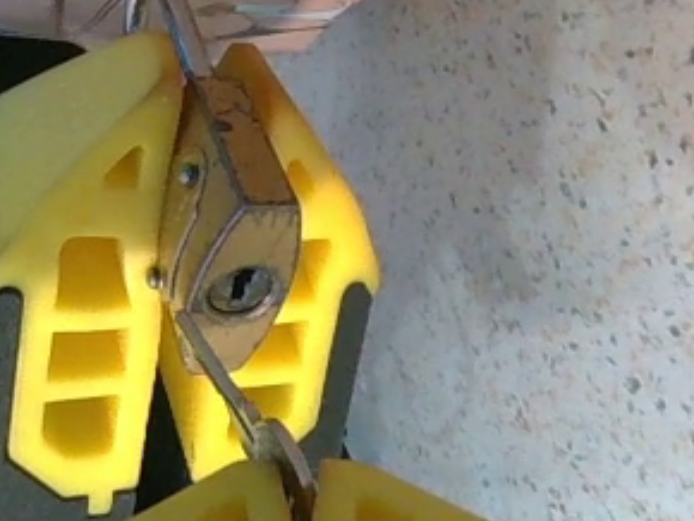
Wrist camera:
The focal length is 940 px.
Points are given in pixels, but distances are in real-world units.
How far is the point at 230,185 away from the point at 649,438? A rough figure will do.
Answer:
0.12 meters.
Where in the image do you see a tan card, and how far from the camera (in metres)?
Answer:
Not found.
Please verify whether the lens is less than 0.2 meters from the stiff little padlock. Answer yes or no.
Answer:
Yes.
